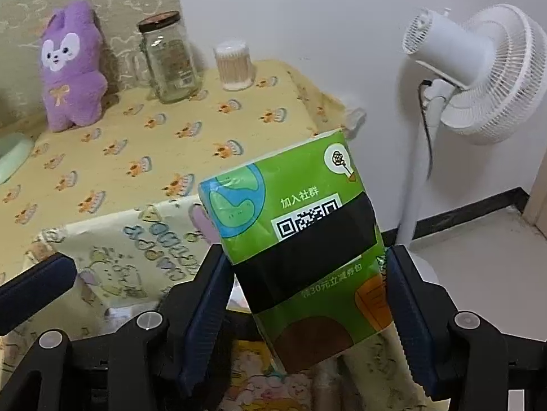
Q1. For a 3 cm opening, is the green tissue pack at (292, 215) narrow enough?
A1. No.

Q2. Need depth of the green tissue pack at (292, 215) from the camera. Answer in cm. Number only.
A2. 10.7

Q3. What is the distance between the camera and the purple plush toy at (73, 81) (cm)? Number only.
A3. 47.0

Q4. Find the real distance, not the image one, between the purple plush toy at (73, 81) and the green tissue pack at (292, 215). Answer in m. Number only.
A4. 0.551

